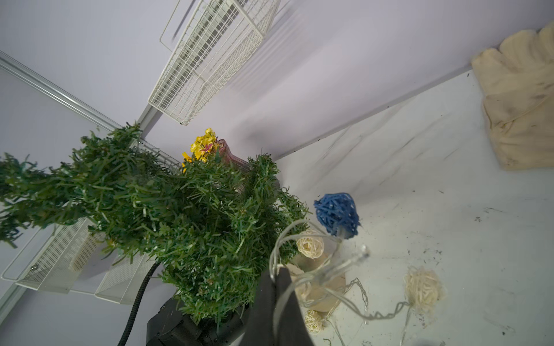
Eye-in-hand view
**Question:** How far does the surface at [194, 248] lie from the point of view of this shot? Reply in plain English.
**Answer:** From where the picture was taken, the surface at [194, 248] is about 173 mm away.

**Question:** Next: the surface at [165, 149] or the surface at [82, 87], which is closer to the camera? Reply in plain English.
**Answer:** In the depth comparison of the surface at [165, 149] and the surface at [82, 87], the closer one is the surface at [82, 87].

**Question:** In this picture, how far from the camera is the surface at [217, 135]? Reply in plain English.
**Answer:** The range from the camera to the surface at [217, 135] is 699 mm.

**Question:** For this image, is the surface at [43, 210] less than 110 mm away from the camera?
**Answer:** no

**Question:** the depth at the surface at [90, 202]? Reply in plain English.
**Answer:** Seen from the camera, the surface at [90, 202] lies at a depth of 165 mm.

